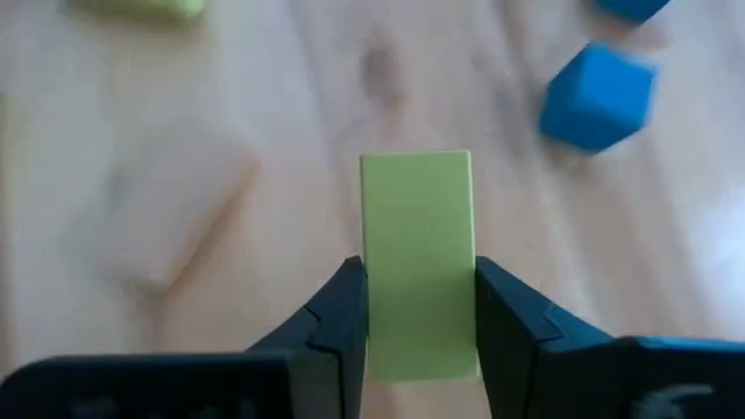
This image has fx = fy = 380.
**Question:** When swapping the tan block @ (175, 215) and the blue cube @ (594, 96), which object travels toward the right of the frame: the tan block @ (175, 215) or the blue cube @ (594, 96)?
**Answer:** The tan block

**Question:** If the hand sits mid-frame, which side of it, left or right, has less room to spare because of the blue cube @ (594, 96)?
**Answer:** Right

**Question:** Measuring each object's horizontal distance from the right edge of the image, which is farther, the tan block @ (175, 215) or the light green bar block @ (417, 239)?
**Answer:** The tan block

